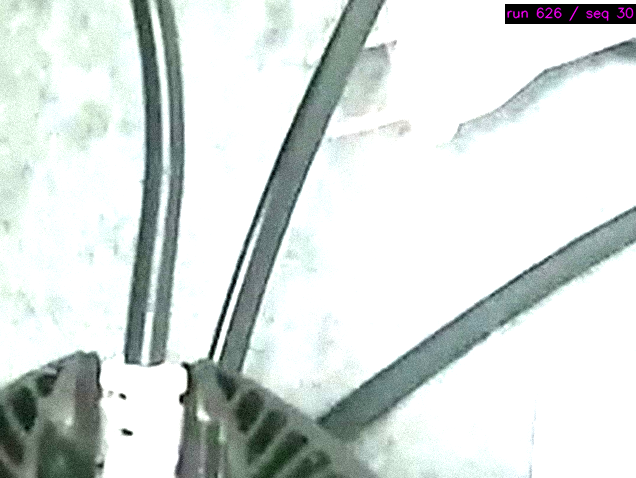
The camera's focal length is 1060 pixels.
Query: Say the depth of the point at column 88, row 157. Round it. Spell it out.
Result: Seventeen centimetres.
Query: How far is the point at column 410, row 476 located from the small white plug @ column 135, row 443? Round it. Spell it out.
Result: Five centimetres.
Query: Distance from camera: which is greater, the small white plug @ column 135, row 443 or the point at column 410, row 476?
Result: The point at column 410, row 476.
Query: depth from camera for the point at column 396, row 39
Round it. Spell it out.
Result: Seventeen centimetres.
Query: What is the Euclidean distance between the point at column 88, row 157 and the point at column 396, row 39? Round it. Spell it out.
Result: Five centimetres.
